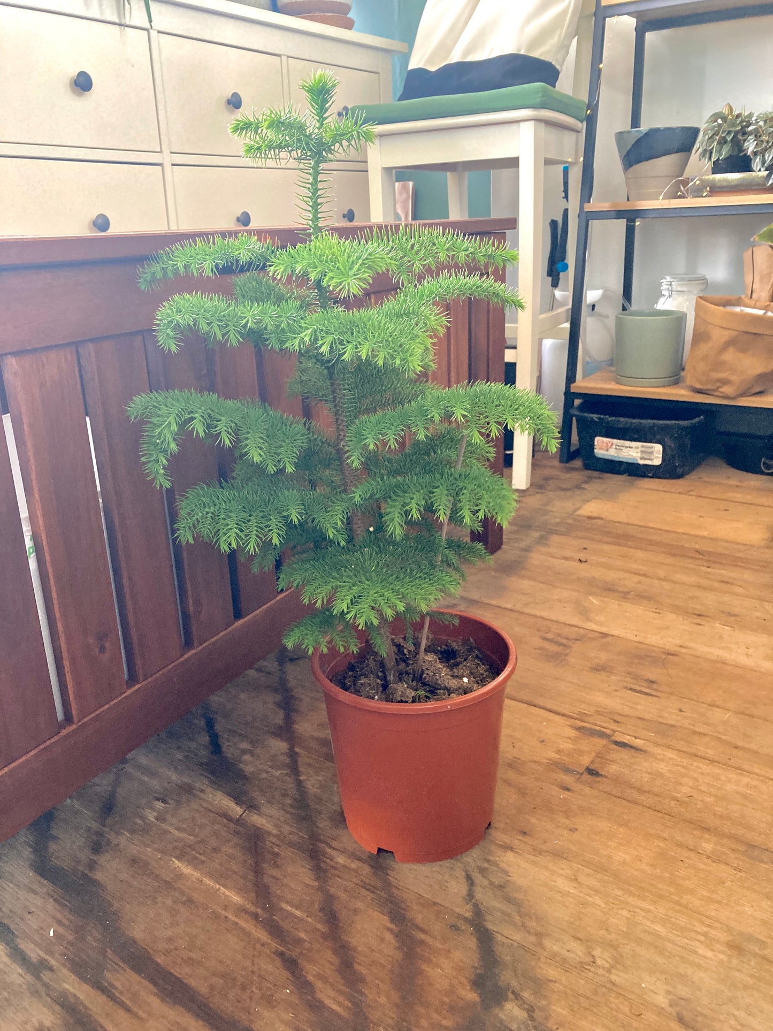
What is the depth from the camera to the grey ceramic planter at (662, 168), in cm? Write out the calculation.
Edge pixels: (614, 135), (698, 135)
Actual size across the view ≈ 21.4 cm
Size in pixels = 698 - 614 = 84 px
Focal length ≈ 810 px
Distance from the camera = focal length × actual size / size in pixels = 810 × 21.4 / 84 = 206.4 cm
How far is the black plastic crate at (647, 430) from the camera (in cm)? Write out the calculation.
Edge pixels: (576, 430), (709, 447)
Actual size across the view ≈ 35.4 cm
Size in pixels = √((709 - 576)² + (447 - 430)²) = 134 px
Distance from the camera = focal length × actual size / size in pixels = 810 × 35.4 / 134 = 214.0 cm
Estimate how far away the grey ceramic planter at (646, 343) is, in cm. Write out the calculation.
Edge pixels: (651, 309), (651, 386)
Actual size across the view ≈ 20.4 cm
Size in pixels = 386 - 309 = 77 px
Distance from the camera = focal length × actual size / size in pixels = 810 × 20.4 / 77 = 214.6 cm
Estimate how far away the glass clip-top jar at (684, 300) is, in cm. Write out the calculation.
Edge pixels: (707, 278), (682, 364)
Actual size across the view ≈ 24.9 cm
Size in pixels = √((707 - 682)² + (364 - 278)²) = 90 px
Distance from the camera = focal length × actual size / size in pixels = 810 × 24.9 / 90 = 224.1 cm
